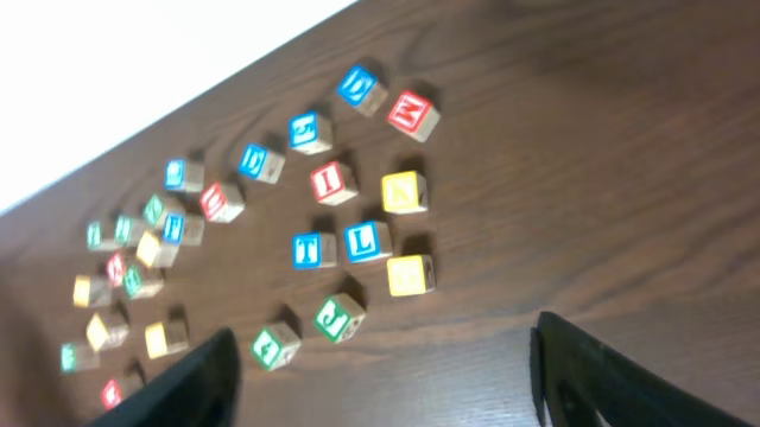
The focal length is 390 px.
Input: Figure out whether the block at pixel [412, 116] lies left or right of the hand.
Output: Right.
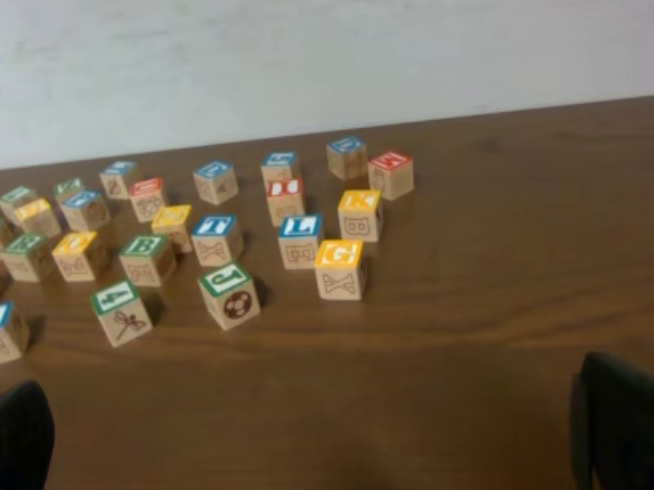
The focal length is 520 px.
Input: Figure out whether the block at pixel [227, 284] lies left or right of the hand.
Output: Left.
